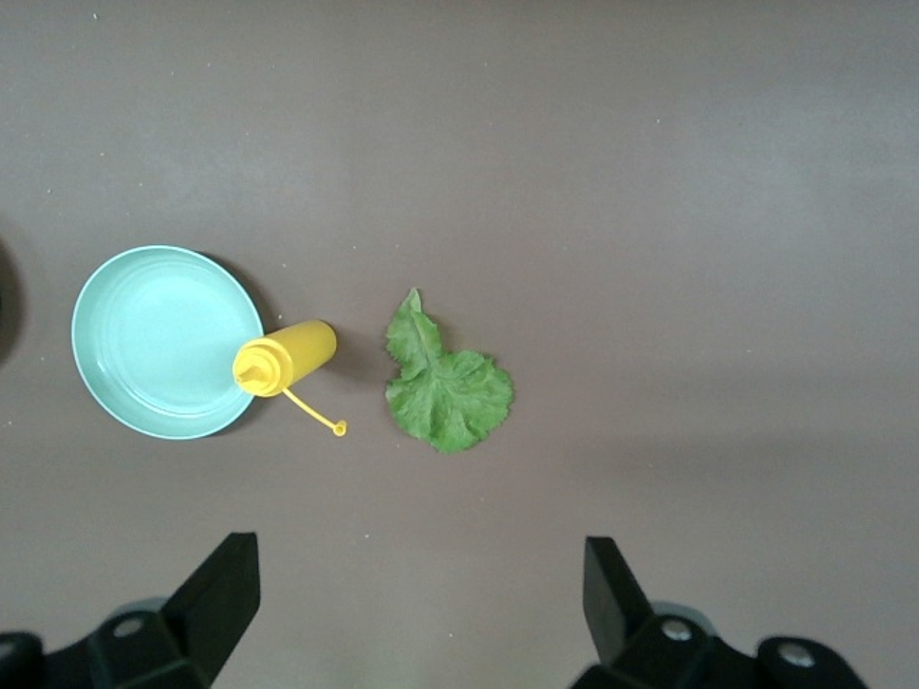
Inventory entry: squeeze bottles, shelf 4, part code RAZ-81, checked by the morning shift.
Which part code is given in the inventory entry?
RAZ-81
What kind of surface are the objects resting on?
A plain, smooth grayish-brown surface
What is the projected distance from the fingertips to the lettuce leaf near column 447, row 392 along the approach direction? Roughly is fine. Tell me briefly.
Looks like 0.41 meters.
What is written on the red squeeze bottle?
The bottle is yellow, with no visible writing.
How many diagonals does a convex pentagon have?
A convex pentagon has five diagonals.
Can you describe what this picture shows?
A turquoise plate, a yellow squeeze bottle and a green leaf lie on a plain grayish-brown surface, with two black gripper fingers at the bottom edge.
